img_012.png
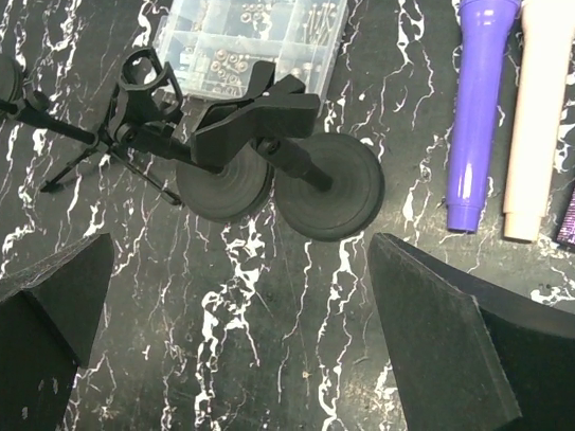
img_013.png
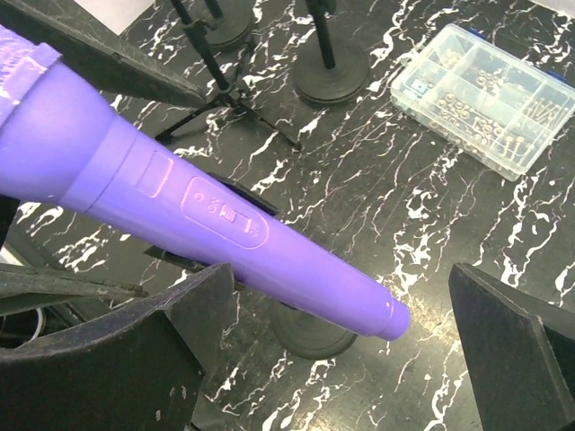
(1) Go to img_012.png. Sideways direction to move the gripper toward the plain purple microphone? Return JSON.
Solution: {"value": "right"}
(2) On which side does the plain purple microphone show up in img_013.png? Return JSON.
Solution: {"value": "left"}
